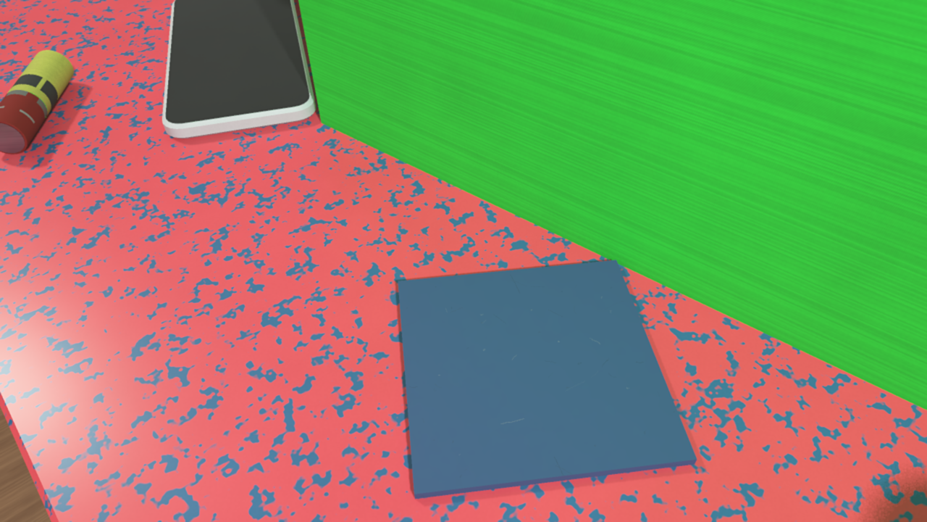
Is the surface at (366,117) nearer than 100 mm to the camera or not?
No
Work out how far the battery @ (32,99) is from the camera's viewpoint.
I'd estimate 314 mm.
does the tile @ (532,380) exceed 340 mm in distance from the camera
No
